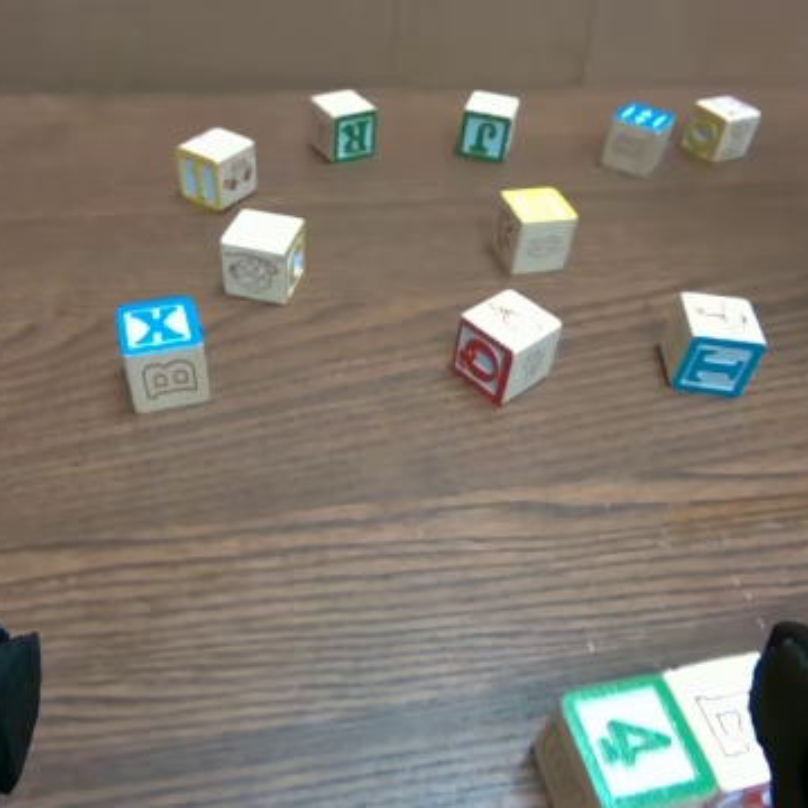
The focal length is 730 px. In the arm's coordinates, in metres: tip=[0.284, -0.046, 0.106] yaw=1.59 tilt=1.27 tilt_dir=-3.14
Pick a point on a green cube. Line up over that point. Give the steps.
Green cube: pixel (631, 737)
Where the gripper would land: below the image
Gap right in the image: about 0.069 m
Gap up in the image: about 0.026 m
Image right, in the arm's axes = (cos(yaw), sin(yaw)) = (cos(1.59), sin(1.59)) = (-0.019, 1.000)
Image up, in the arm's axes = (-sin(yaw), cos(yaw)) = (-1.000, -0.019)
Move = gap right * image right + gap up * image up = 0.069 * (-0.019, 1.000) + 0.026 * (-1.000, -0.019) = (-0.027, 0.069) m
Goal = tip + move = (0.284, -0.046) + (-0.027, 0.069) = (0.257, 0.023) m
Length of the move = sqrt((-0.027)^2 + 0.069^2) = 0.074 m
Lined up before moving (within 0.02 m)? 0.074 >= 0.02, so no
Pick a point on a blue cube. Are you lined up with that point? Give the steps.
Blue cube: pixel (162, 355)
Where the gripper would land: below the image
Gap right in the image: about -0.071 m
Gap up in the image: about 0.160 m
Image right, in the arm's axes = (cos(yaw), sin(yaw)) = (cos(1.59), sin(1.59)) = (-0.019, 1.000)
Image up, in the arm's axes = (-sin(yaw), cos(yaw)) = (-1.000, -0.019)
Move = gap right * image right + gap up * image up = -0.071 * (-0.019, 1.000) + 0.160 * (-1.000, -0.019) = (-0.159, -0.074) m
Goal = tip + move = (0.284, -0.046) + (-0.159, -0.074) = (0.125, -0.120) m
Length of the move = sqrt((-0.159)^2 + (-0.074)^2) = 0.175 m
Lined up (within 0.02 m)? 0.175 >= 0.02, so no
